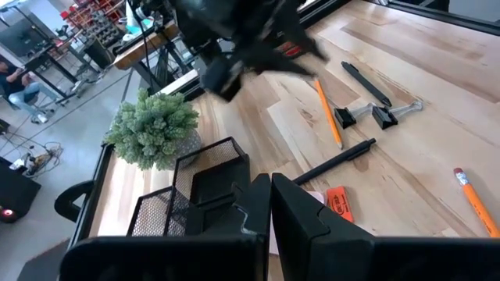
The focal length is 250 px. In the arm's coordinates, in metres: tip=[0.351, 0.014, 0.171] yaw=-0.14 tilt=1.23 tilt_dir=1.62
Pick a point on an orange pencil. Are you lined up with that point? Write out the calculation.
Orange pencil: at (480, 209)
Spot straight below the gripper: below the image
Gap right in the image ≈ 0.117 m
Gap up in the image ≈ 0.055 m
Image right, in the arm's axes = (cos(yaw), sin(yaw)) = (cos(-0.14), sin(-0.14)) = (0.990, -0.140)
Image up, in the arm's axes = (-sin(yaw), cos(yaw)) = (0.140, 0.990)
Move = gap right * image right + gap up * image up = 0.117 * (0.990, -0.140) + 0.055 * (0.140, 0.990) = (0.124, 0.038) m
Target = tip + move = (0.351, 0.014) + (0.124, 0.038) = (0.475, 0.052) m
Length of the move = sqrt(0.124^2 + 0.038^2) = 0.130 m
Lined up (within 0.02 m)? 0.130 >= 0.02, so no
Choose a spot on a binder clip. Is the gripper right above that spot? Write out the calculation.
Binder clip: at (386, 115)
Spot straight below the gripper: below the image
Gap right in the image ≈ 0.094 m
Gap up in the image ≈ 0.198 m
Image right, in the arm's axes = (cos(yaw), sin(yaw)) = (cos(-0.14), sin(-0.14)) = (0.990, -0.140)
Image up, in the arm's axes = (-sin(yaw), cos(yaw)) = (0.140, 0.990)
Move = gap right * image right + gap up * image up = 0.094 * (0.990, -0.140) + 0.198 * (0.140, 0.990) = (0.121, 0.183) m
Target = tip + move = (0.351, 0.014) + (0.121, 0.183) = (0.472, 0.197) m
Length of the move = sqrt(0.121^2 + 0.183^2) = 0.219 m
Lined up (within 0.02 m)? 0.219 >= 0.02, so no
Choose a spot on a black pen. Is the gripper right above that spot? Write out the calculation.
Black pen: at (348, 66)
Spot straight below the gripper: below the image
Gap right in the image ≈ 0.086 m
Gap up in the image ≈ 0.343 m
Image right, in the arm's axes = (cos(yaw), sin(yaw)) = (cos(-0.14), sin(-0.14)) = (0.990, -0.140)
Image up, in the arm's axes = (-sin(yaw), cos(yaw)) = (0.140, 0.990)
Move = gap right * image right + gap up * image up = 0.086 * (0.990, -0.140) + 0.343 * (0.140, 0.990) = (0.133, 0.328) m
Target = tip + move = (0.351, 0.014) + (0.133, 0.328) = (0.484, 0.342) m
Length of the move = sqrt(0.133^2 + 0.328^2) = 0.354 m
Lined up (within 0.02 m)? 0.354 >= 0.02, so no
